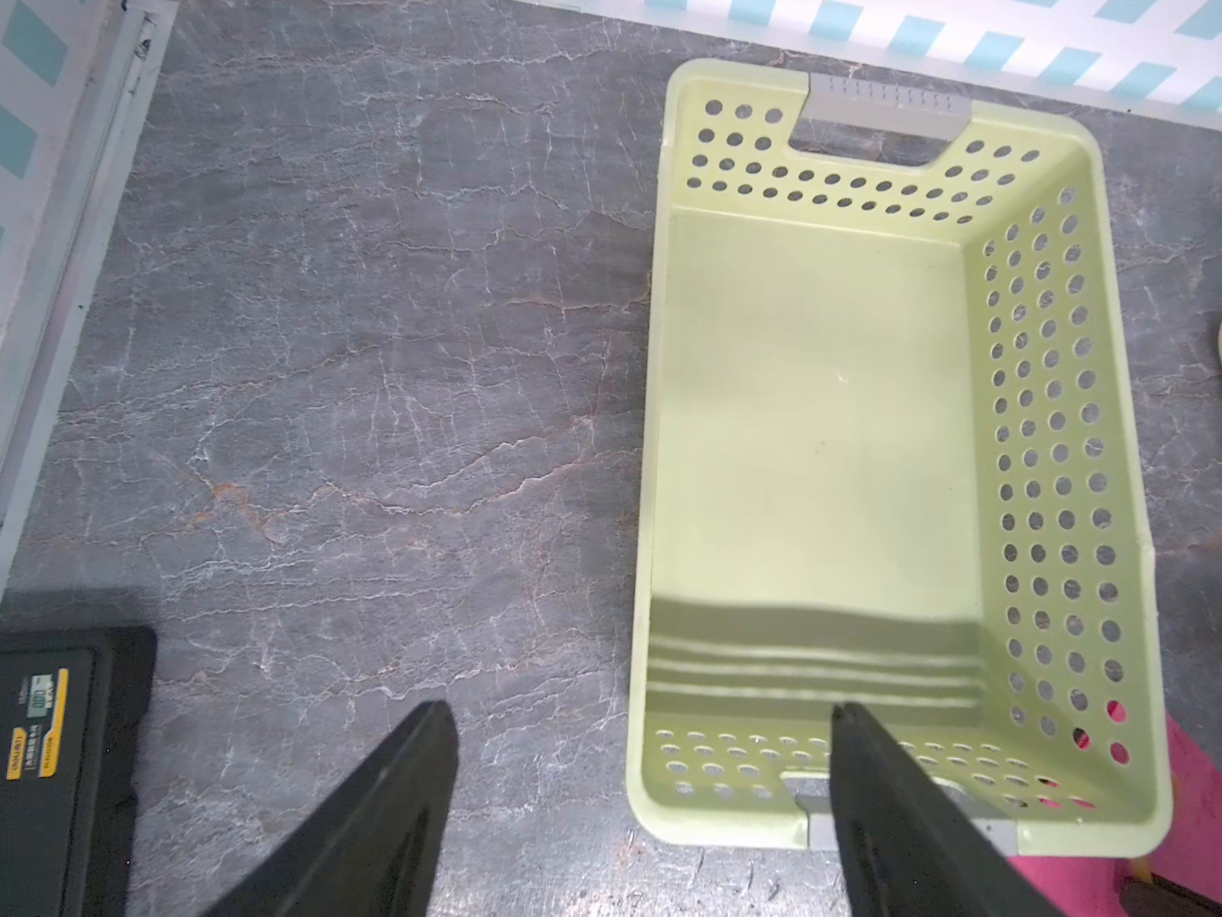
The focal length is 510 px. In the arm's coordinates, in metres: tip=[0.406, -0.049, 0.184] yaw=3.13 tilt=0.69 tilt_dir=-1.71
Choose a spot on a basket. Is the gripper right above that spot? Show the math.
Basket: pixel (897, 549)
Spot straight below the gripper: (597, 628)
Error right in the image ≈ 0.165 m
Error up in the image ≈ 0.036 m
Image right, in the arm's axes = (cos(yaw), sin(yaw)) = (cos(3.13), sin(3.13)) = (-1.000, 0.012)
Image up, in the arm's axes = (-sin(yaw), cos(yaw)) = (-0.012, -1.000)
Move = error right × image right + error up × image up = 0.165 × (-1.000, 0.012) + 0.036 × (-0.012, -1.000) = (-0.165, -0.034) m
New position = tip + move = (0.406, -0.049) + (-0.165, -0.034) = (0.241, -0.083) m
Distance to move = √((-0.165)² + (-0.034)²) = 0.168 m
Lined up (within 0.02 m)? 0.168 ≥ 0.02, so no
